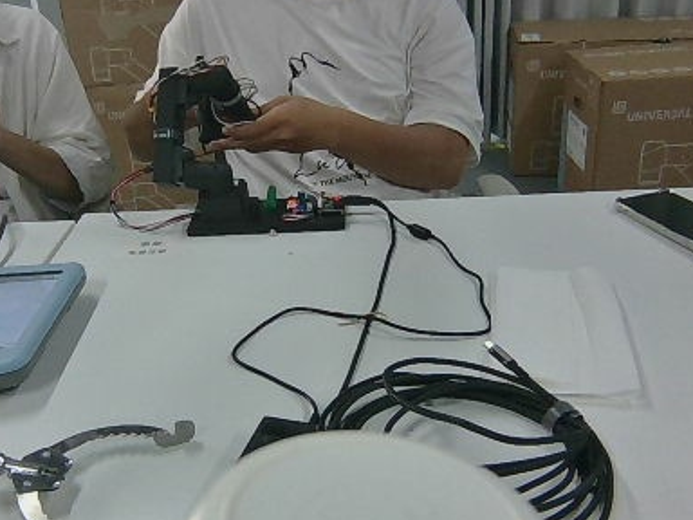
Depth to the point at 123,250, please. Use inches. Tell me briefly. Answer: Along the camera's viewing axis, the point at 123,250 is 39.1 in out.
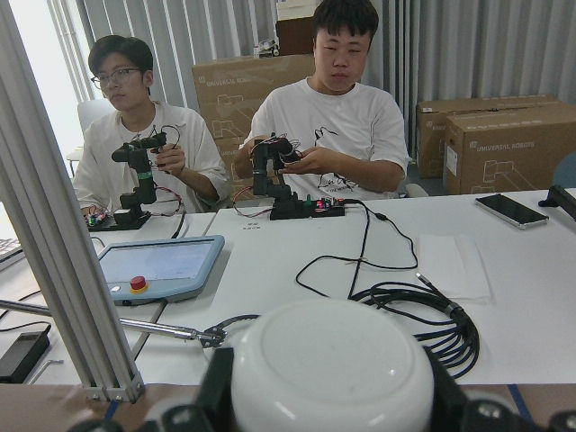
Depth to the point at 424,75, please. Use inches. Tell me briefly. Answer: Along the camera's viewing axis, the point at 424,75 is 116.3 in out.
